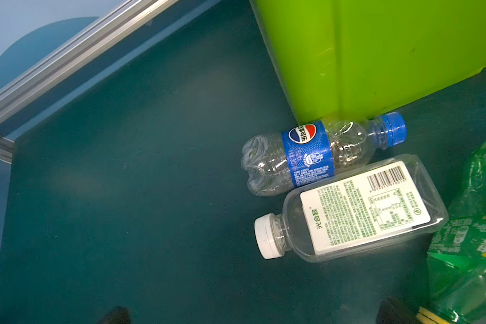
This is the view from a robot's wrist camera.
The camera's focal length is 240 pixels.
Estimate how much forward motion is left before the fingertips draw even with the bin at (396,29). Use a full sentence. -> Measured along the approach axis, the fingertips are short of the bin at (396,29) by 0.131 meters.
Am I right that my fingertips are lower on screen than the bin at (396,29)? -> Yep.
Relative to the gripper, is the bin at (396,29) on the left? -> nope
